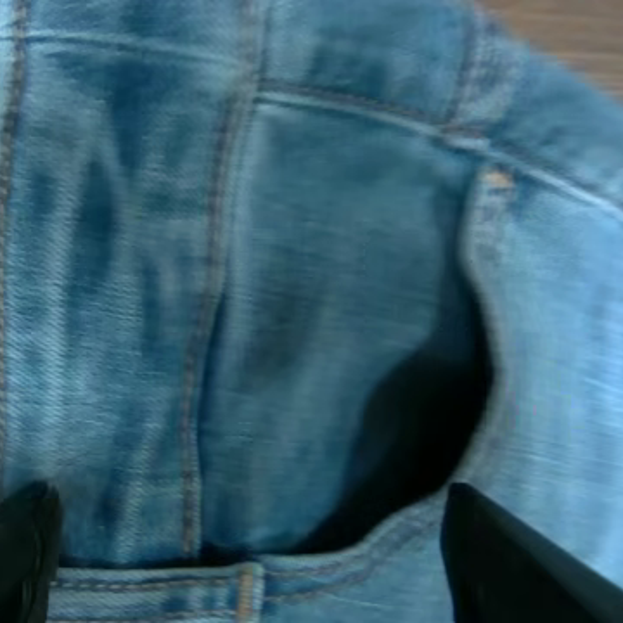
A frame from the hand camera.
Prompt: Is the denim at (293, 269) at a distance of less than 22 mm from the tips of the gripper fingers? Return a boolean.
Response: false

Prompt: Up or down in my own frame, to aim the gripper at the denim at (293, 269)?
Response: up

